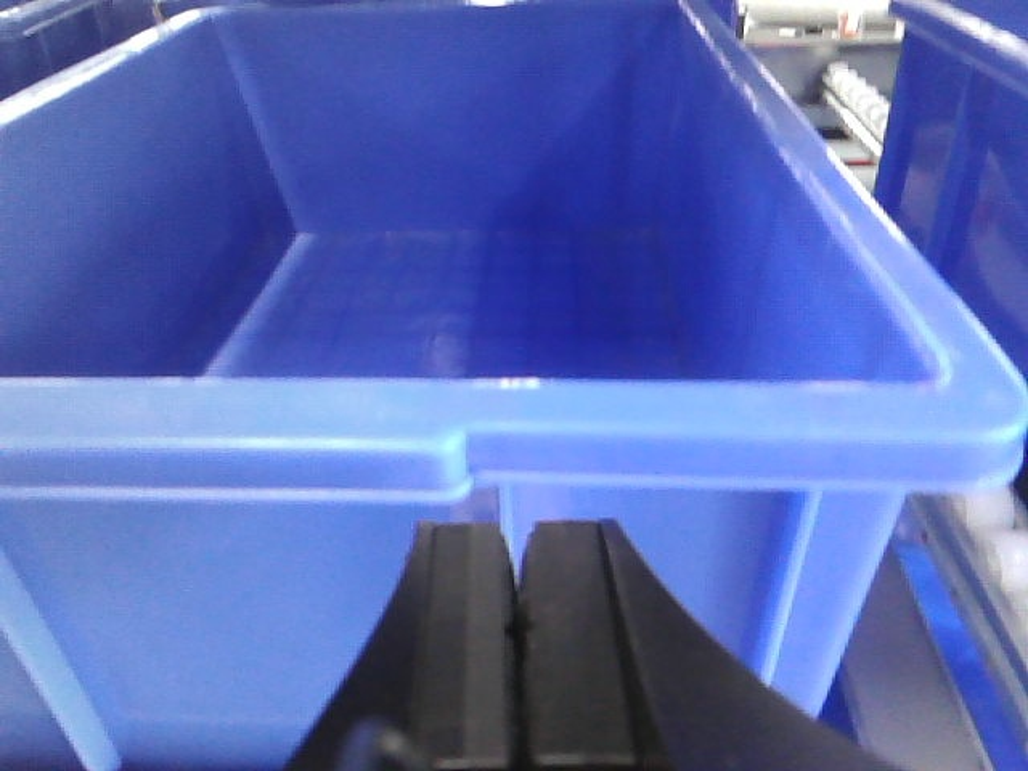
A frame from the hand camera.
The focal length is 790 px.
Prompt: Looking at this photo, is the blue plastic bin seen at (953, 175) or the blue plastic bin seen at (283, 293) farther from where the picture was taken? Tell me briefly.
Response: The blue plastic bin seen at (283, 293), I'd say.

